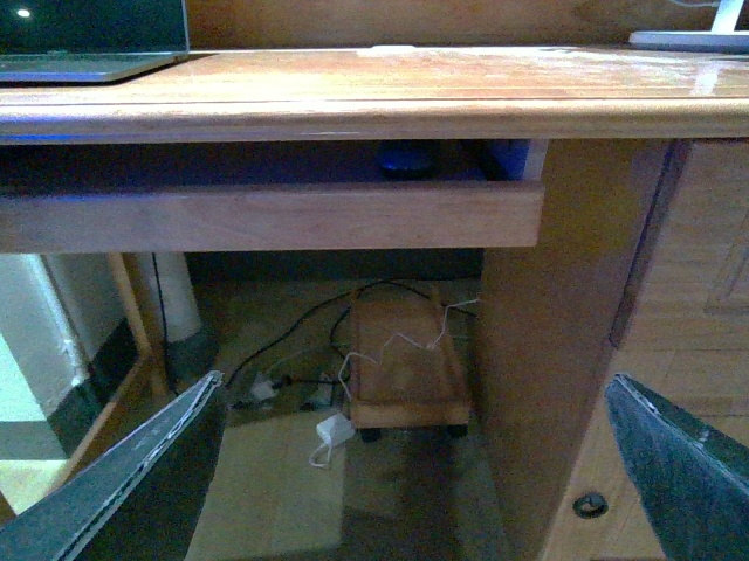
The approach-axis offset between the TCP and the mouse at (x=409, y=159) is 29.0 centimeters.
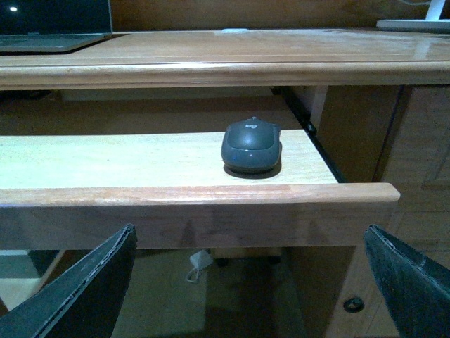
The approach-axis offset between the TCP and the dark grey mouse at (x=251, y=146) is 15.5 centimeters.
